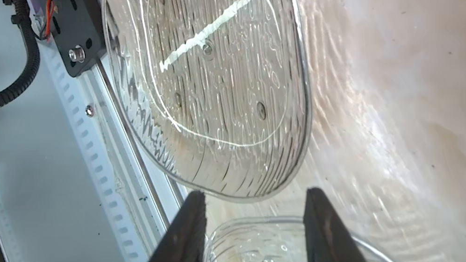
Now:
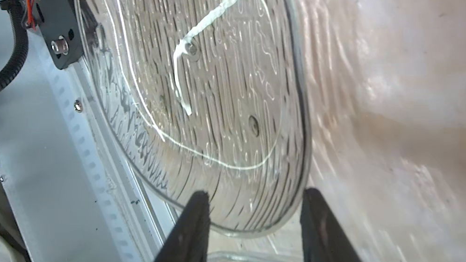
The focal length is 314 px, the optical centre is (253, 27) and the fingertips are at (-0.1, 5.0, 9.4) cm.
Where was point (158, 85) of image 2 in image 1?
[174, 83]
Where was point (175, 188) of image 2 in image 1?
[188, 174]
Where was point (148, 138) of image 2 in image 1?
[163, 134]
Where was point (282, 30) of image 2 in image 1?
[286, 29]
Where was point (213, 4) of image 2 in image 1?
[227, 9]
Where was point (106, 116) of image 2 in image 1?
[122, 117]
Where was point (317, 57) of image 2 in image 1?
[314, 49]
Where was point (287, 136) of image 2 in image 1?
[290, 115]
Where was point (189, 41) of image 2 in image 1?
[205, 42]
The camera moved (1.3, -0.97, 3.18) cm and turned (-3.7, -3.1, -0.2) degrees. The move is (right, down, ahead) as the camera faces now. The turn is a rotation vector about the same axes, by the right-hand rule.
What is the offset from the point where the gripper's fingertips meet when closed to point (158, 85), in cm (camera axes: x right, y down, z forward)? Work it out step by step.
Same point in image 1: (174, 83)
Lens distortion: small
With the camera's turn undone = (174, 83) rotated by (3.7, 3.1, 0.2) degrees = (192, 62)
Disparity in x = 192 − 158 = 34 px
Pixels from centre = 192 − 253 = -61 px
Depth = (focal length × move right − pixels from centre × move ahead) / disparity = (314 × 1.3 − (-61) × 3.18) / 34 = (408.2 − (-193.98)) / 34 = 602.18 / 34 = 17.7 cm
Right of the camera ≈ -5.4 cm
Down from the camera ≈ 3.0 cm
From the fingertips = (right, down, depth) − fingertips = (-5.4, 3.0, 17.7) − (-0.1, 5.0, 9.4) = (-5.3, -2.0, 8.3) cm
Would the fingertips close on that exact spot? no
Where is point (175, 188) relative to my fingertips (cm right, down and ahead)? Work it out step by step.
Same point in image 1: (188, 174)
Lens distortion: small
With the camera's turn undone = (188, 174) rotated by (3.7, 3.1, 0.2) degrees = (207, 149)
Disparity in y = 149 − 188 = -39 px
Pixels from centre = 149 − 27 = 122 px
Depth = (focal length × move down − pixels from centre × move ahead) / disparity = (314 × (-0.97) − 122 × 3.18) / (-39) = (-304.58 − 387.96) / (-39) = -692.54 / (-39) = 17.8 cm
Right of the camera ≈ -4.5 cm
Down from the camera ≈ 8.6 cm
From the fingertips = (right, down, depth) − fingertips = (-4.5, 8.6, 17.8) − (-0.1, 5.0, 9.4) = (-4.4, 3.6, 8.4) cm
Would the fingertips close on that exact spot? no
